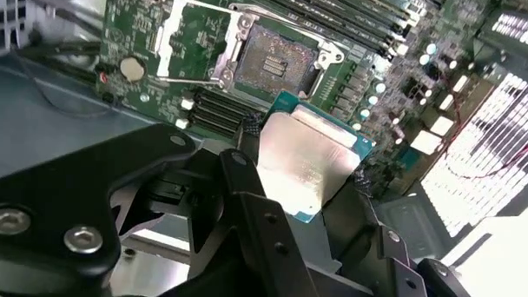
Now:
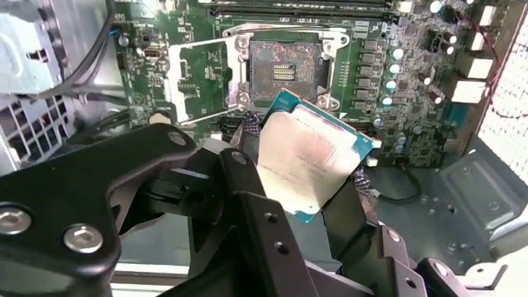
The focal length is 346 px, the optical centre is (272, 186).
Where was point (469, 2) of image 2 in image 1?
[451, 66]
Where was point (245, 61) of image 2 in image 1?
[242, 40]
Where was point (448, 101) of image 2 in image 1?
[406, 144]
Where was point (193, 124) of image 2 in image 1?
[165, 83]
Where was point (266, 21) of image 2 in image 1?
[275, 10]
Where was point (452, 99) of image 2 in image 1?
[411, 144]
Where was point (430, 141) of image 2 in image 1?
[379, 174]
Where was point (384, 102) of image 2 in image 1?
[353, 126]
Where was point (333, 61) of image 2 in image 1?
[323, 72]
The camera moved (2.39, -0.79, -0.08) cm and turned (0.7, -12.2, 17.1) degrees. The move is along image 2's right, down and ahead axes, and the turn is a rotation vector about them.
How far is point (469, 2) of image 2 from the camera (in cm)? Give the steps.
In image 1: (451, 66)
Lens distortion: small
Without the rotation = (451, 66) rotated by (-0.7, 12.2, -17.1) degrees = (503, -10)
Parallax in x = 503 − 469 = 34 px
Pixels from centre = 503 − 272 = 231 px
Depth = (focal length × move right − pixels from centre × move ahead) / parallax = (346 × 2.39 − 231 × (-0.08)) / 34 = (826.94 − (-18.48)) / 34 = 845.42 / 34 = 24.9 cm
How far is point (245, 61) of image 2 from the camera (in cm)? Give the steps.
In image 1: (242, 40)
Lens distortion: small
Without the rotation = (242, 40) rotated by (-0.7, 12.2, -17.1) degrees = (274, 50)
Parallax in x = 274 − 245 = 29 px
Pixels from centre = 274 − 272 = 2 px
Depth = (focal length × move right − pixels from centre × move ahead) / parallax = (346 × 2.39 − 2 × (-0.08)) / 29 = (826.94 − (-0.16)) / 29 = 827.1 / 29 = 28.5 cm
